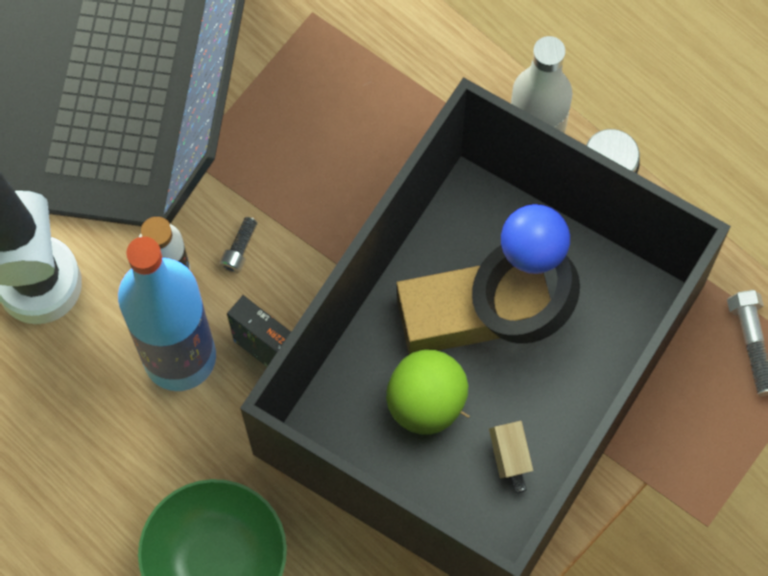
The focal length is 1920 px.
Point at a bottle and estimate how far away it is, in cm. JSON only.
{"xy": [166, 318], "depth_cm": 178.2}
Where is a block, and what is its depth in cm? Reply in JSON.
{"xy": [511, 449], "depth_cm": 189.4}
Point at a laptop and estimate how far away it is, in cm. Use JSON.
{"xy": [113, 102], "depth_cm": 206.8}
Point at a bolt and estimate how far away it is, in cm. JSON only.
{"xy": [752, 335], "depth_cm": 195.9}
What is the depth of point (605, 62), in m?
2.89
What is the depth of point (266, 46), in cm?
210.2
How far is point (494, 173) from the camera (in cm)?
203.8
